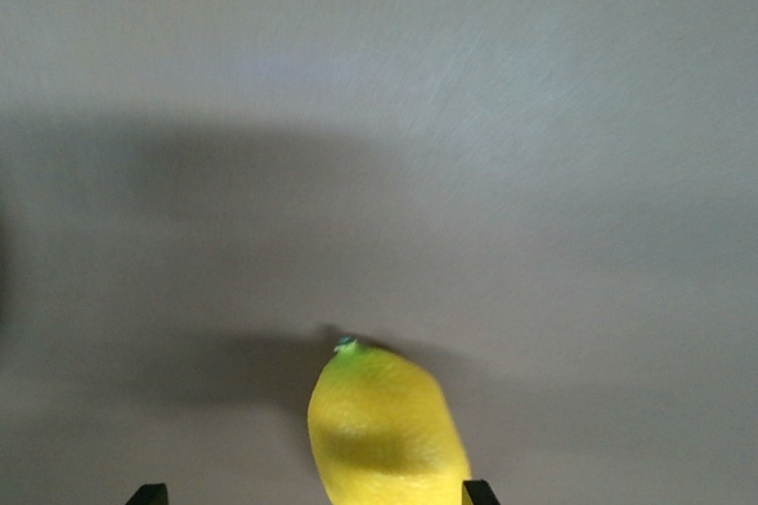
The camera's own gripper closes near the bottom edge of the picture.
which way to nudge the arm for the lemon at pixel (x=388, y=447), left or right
Right

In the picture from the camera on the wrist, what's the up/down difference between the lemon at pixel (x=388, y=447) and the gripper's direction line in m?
Up 0.009 m

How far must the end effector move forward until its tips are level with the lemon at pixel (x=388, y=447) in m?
Approx. 0.013 m

